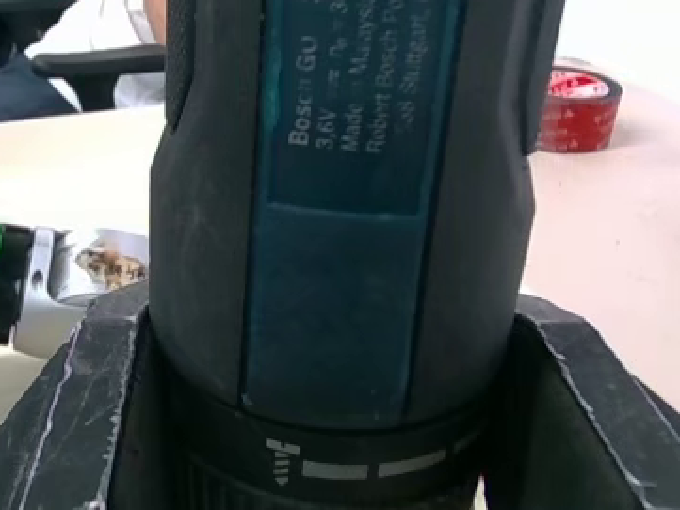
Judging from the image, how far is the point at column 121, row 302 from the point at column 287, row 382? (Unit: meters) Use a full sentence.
The segment joining the point at column 121, row 302 and the point at column 287, row 382 has a length of 0.023 m.
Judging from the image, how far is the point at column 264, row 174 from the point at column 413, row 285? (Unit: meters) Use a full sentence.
The segment joining the point at column 264, row 174 and the point at column 413, row 285 has a length of 0.016 m.
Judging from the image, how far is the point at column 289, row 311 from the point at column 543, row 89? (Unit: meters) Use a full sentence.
The segment joining the point at column 289, row 311 and the point at column 543, row 89 has a length of 0.029 m.
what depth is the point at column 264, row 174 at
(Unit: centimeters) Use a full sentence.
The z-distance from the camera to the point at column 264, row 174 is 6.1 cm.
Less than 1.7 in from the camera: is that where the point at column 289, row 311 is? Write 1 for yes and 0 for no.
0
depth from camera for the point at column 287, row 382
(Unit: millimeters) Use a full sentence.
The point at column 287, row 382 is at a depth of 67 mm.
